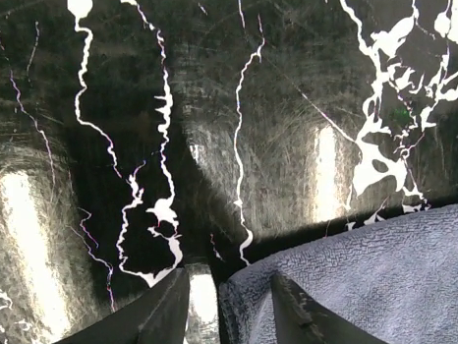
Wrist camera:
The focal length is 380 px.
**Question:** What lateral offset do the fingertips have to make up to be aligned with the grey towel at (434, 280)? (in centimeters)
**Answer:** Right by 9.8 cm

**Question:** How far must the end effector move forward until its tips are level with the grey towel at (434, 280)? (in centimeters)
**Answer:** 1.9 cm

